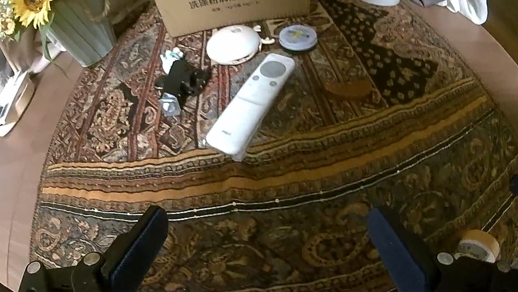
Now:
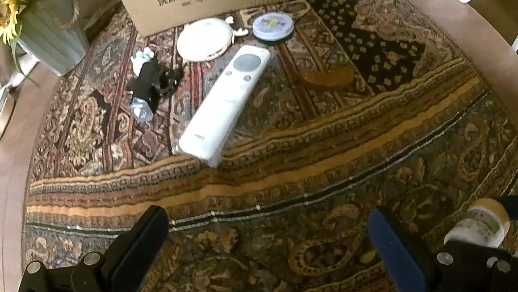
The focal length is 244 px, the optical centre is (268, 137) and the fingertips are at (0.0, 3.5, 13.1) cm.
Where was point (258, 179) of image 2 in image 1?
[279, 175]
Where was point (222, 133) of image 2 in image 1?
[247, 131]
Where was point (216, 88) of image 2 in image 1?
[243, 91]
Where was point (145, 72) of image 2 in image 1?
[176, 70]
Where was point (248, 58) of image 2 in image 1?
[274, 65]
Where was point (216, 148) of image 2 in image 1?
[241, 144]
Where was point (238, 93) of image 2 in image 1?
[264, 96]
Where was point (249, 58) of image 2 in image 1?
[275, 65]
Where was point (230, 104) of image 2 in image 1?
[256, 106]
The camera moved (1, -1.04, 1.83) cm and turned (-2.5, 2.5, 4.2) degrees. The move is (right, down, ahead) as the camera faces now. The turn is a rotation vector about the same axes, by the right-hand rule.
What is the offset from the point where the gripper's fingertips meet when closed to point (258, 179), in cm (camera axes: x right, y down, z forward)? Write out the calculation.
In image 1: (279, 175)
Lens distortion: small
Without the rotation = (279, 175) rotated by (2.5, -2.5, -4.2) degrees = (271, 164)
Disparity in y = 164 - 179 = -15 px
Pixels from centre = 164 - 137 = 27 px
Depth = (focal length × move down - pixels from centre × move ahead) / disparity = (244 × (-1.04) - 27 × 1.83) / (-15) = (-253.76 - 49.41) / (-15) = -303.17 / (-15) = 20.2 cm
Right of the camera = (x - centre x) × depth / focal length = (258 - 268) × 20.2 / 244 = -0.8 cm
Down from the camera = (y - centre y) × depth / focal length = (179 - 137) × 20.2 / 244 = 3.5 cm
Offset = (right, down, depth) - fingertips = (-0.8, 3.5, 20.2) - (0.0, 3.5, 13.1) = (-0.8, 0.0, 7.1) cm
Would the fingertips close on that exact spot? no
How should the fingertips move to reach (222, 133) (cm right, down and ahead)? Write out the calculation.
In image 1: (247, 131)
Lens distortion: too large to triangulate
Depth ≈ 21.0 cm
Right of the camera = (x - centre x) × depth / focal length = (222 - 268) × 21.0 / 244 = -4.0 cm
Down from the camera = (y - centre y) × depth / focal length = (133 - 137) × 21.0 / 244 = -0.3 cm
Offset = (right, down, depth) - fingertips = (-4.0, -0.3, 21.0) - (0.0, 3.5, 13.1) = (-4.0, -3.8, 7.9) cm
Would the fingertips close on that exact spot? no
